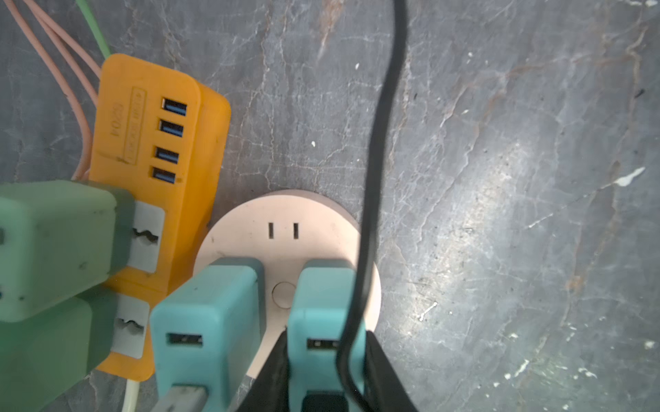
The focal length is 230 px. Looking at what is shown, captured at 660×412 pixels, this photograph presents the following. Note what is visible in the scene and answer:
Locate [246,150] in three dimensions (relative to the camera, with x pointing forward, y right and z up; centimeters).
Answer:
(14.0, -4.9, 3.4)

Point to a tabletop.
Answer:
(500, 178)

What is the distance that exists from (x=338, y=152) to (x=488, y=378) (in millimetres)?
172

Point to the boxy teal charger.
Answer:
(317, 295)

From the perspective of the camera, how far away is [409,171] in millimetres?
137

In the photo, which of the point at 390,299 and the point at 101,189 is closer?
the point at 101,189

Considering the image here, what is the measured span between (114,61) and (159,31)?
0.041m

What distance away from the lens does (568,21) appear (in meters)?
0.122

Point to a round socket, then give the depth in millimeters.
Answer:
(286, 214), 113 millimeters

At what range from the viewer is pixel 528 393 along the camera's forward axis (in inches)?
6.08

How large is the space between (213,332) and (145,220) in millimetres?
75

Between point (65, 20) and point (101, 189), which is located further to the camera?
point (65, 20)

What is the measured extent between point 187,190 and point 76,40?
0.371 feet

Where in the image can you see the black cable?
(379,143)

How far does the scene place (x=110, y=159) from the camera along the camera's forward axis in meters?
0.113

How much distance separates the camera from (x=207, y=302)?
0.080 metres

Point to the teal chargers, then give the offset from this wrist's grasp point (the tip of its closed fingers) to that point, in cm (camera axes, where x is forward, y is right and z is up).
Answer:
(207, 313), offset (-1.7, -3.9, 1.8)

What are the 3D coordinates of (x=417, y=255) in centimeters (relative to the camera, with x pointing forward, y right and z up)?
(14.4, 5.6, -2.7)

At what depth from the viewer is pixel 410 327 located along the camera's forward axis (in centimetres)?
15.1

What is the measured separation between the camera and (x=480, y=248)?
142 millimetres

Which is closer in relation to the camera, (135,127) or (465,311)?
(135,127)

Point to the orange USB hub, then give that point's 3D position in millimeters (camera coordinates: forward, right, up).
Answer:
(143,117), at (110, -88, 41)

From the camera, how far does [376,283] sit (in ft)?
0.404
